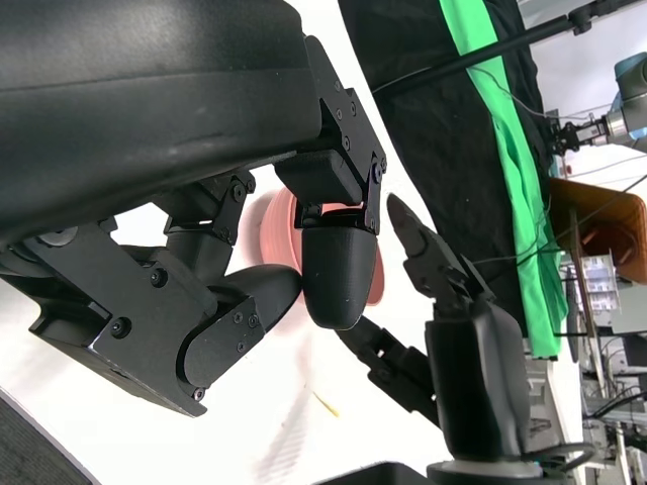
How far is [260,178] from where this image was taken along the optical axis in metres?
0.346

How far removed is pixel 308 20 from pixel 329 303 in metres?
0.408

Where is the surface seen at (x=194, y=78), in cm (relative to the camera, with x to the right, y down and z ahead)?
(-2.3, -2.8, 6.7)

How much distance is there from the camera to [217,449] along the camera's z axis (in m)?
0.266

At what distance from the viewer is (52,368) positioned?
0.198 meters

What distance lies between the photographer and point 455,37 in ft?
2.361

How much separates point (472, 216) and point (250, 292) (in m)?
0.881

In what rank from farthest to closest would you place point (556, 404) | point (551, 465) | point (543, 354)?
point (556, 404) > point (543, 354) > point (551, 465)

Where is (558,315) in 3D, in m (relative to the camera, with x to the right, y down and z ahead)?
(0.606, 0.194, 1.051)

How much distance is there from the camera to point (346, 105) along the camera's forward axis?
0.121 metres

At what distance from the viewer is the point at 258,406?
30.1cm

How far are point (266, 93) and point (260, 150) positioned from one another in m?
0.012

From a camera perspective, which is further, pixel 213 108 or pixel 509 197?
pixel 509 197

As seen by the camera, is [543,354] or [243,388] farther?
[543,354]

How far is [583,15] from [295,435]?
72.4 centimetres

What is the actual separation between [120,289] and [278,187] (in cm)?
29.2

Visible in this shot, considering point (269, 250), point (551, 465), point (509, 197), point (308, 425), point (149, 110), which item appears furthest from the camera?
point (509, 197)

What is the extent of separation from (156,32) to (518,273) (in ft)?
3.297

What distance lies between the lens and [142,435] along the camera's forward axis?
0.228 metres

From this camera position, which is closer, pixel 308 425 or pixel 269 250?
pixel 269 250

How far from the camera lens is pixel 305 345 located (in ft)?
1.172

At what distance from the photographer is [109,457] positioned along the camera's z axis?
0.698 feet

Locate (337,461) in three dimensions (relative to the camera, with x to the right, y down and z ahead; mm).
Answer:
(7, 201, 366)
